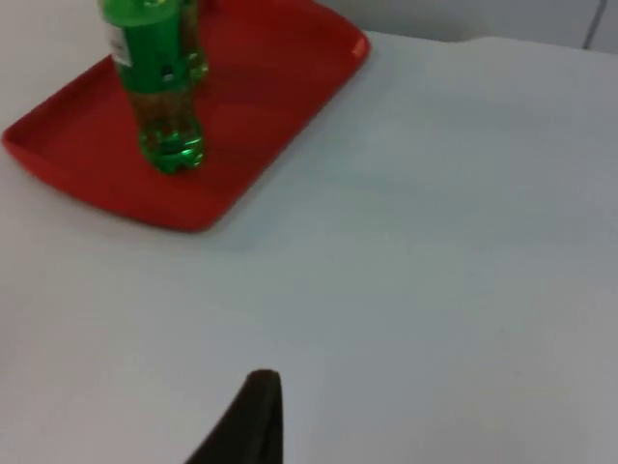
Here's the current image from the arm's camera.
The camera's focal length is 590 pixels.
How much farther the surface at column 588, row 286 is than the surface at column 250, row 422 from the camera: 15.1 in.
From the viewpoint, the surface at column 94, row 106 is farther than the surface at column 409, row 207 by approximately 4.1 in.
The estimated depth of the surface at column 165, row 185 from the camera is 22.0 in.
